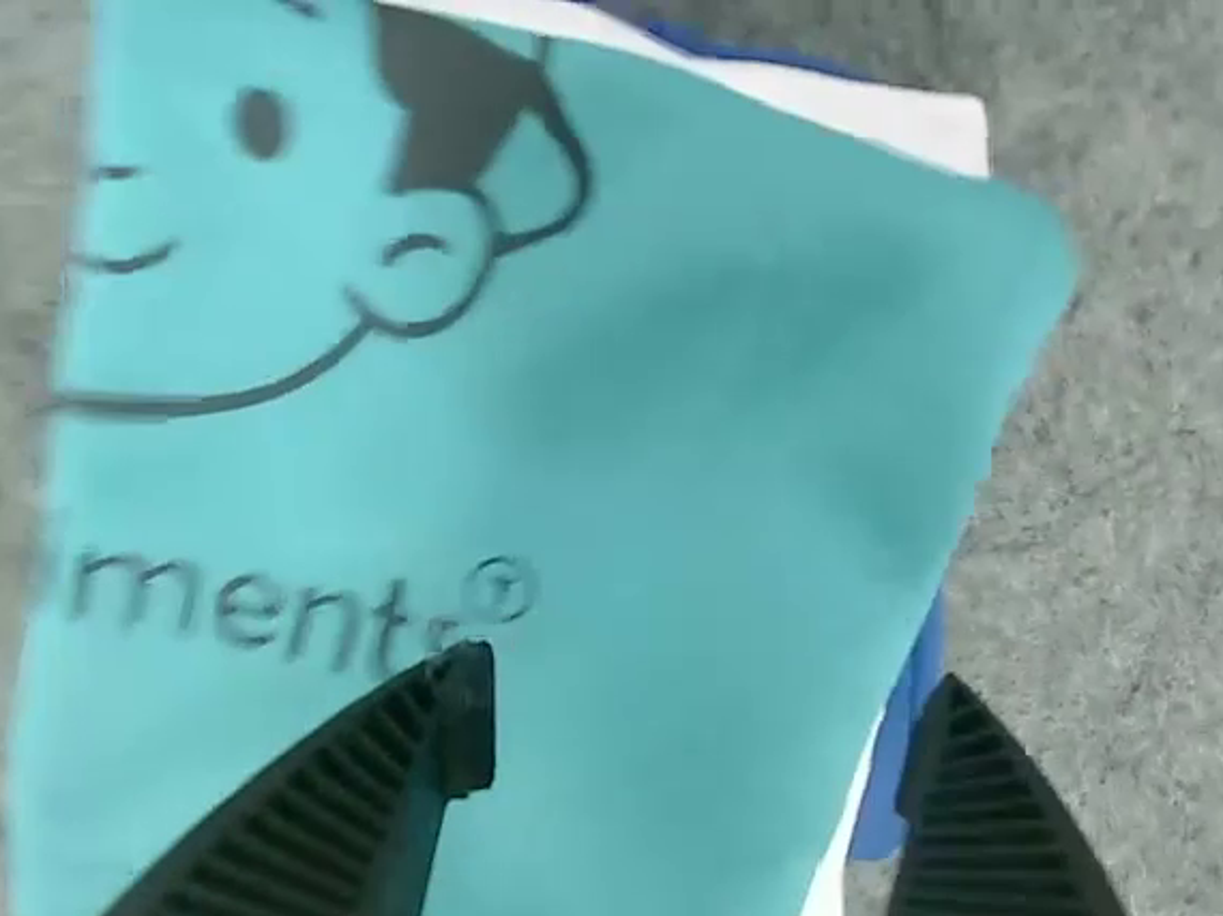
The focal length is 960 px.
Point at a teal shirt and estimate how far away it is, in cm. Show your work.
Position in the image: (505, 430)
Endpoints: (45, 456), (947, 559)
Span in pixels = √((947 − 45)² + (559 − 456)²) = 908 px
True span ≈ 14.5 cm
Depth = focal length × true span / span in pixels = 960 × 14.5 / 908 = 15.3 cm
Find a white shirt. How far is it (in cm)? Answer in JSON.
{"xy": [908, 119], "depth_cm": 16.5}
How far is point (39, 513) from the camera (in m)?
0.21
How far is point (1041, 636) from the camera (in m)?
0.23
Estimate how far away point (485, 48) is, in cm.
15.3
